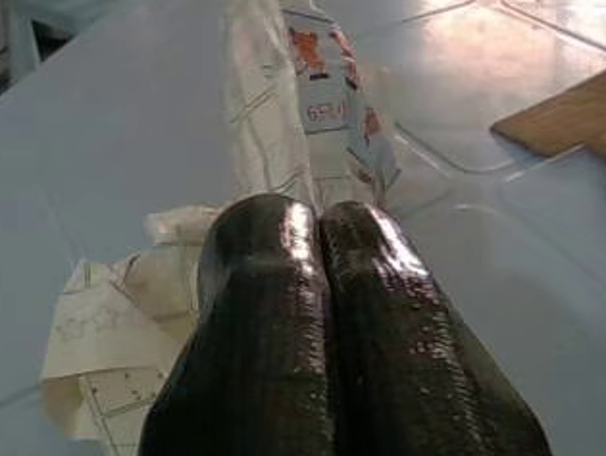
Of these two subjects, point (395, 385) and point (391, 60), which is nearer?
point (395, 385)

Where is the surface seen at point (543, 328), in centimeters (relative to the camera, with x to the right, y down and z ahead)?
(5.9, 2.4, 19.8)

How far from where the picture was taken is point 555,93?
31.1 cm

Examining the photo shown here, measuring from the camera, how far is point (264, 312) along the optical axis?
7.0 centimetres

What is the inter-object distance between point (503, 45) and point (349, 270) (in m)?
0.295

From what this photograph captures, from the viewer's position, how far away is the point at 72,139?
0.894ft

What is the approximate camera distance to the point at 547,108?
11.47 inches

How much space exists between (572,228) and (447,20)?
17.3 cm

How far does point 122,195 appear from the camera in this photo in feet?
0.795

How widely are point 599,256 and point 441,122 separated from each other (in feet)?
0.283

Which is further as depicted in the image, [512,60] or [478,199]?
[512,60]

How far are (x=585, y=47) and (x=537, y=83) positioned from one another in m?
0.049

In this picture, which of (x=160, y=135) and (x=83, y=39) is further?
(x=83, y=39)

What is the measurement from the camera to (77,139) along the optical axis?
0.894 ft

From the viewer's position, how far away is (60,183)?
0.248 meters

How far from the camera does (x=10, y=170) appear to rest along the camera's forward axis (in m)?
0.255

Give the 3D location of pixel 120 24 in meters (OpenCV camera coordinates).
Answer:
(-0.088, -0.098, 0.365)

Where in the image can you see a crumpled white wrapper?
[277, 74]
